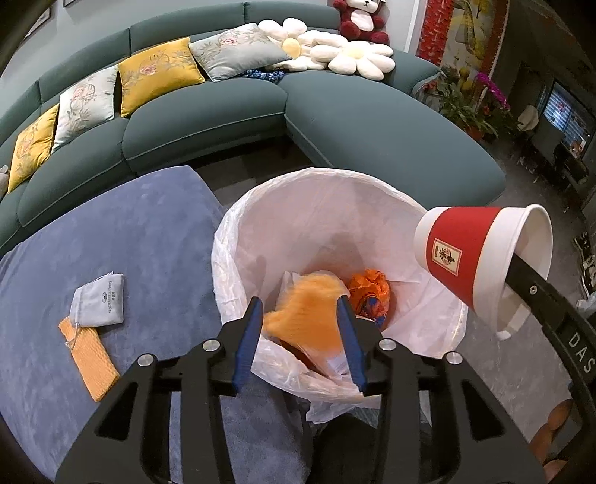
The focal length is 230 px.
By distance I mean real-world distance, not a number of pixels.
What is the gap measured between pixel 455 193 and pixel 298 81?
2.644 ft

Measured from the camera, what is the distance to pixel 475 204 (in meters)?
0.539

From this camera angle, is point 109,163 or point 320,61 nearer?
point 109,163

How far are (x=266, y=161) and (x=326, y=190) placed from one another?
92.3 cm

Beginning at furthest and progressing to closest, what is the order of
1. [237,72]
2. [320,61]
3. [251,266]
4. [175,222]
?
[320,61] > [237,72] > [175,222] > [251,266]

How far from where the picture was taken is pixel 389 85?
1.027m

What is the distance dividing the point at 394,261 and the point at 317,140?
52.8 cm

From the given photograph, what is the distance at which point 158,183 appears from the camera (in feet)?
1.199

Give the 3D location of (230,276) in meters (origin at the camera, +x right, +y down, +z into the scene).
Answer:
(-0.051, 0.026, 0.163)

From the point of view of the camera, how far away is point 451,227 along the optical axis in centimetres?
10.9

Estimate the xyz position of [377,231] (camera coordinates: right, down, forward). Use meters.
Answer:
(0.110, -0.014, 0.309)

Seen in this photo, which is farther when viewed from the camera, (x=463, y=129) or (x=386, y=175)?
(x=463, y=129)

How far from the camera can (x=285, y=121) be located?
85.4cm

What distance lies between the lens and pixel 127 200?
0.340 m

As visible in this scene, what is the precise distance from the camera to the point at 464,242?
9.5 cm

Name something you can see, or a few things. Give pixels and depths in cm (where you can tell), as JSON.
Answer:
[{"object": "grey drawstring pouch", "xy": [98, 301]}, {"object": "crumpled orange wrapper", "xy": [369, 294], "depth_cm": 30.7}, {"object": "teal sofa", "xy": [335, 123], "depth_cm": 63.8}, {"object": "orange cloth", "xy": [89, 356]}, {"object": "white liner", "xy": [328, 223], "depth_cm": 32.3}, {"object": "blue table cover", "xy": [112, 238], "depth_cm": 28.9}]

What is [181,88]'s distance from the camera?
0.777 meters

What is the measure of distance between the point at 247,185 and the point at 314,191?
798mm
